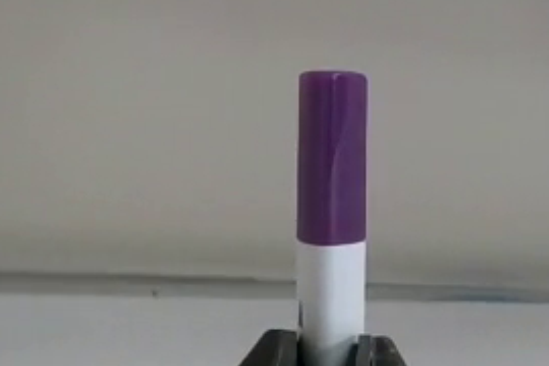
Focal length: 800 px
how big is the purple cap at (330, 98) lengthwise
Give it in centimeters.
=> 3.0 cm
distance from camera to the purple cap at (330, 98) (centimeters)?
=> 13.6 cm
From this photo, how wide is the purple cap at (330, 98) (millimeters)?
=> 12 mm
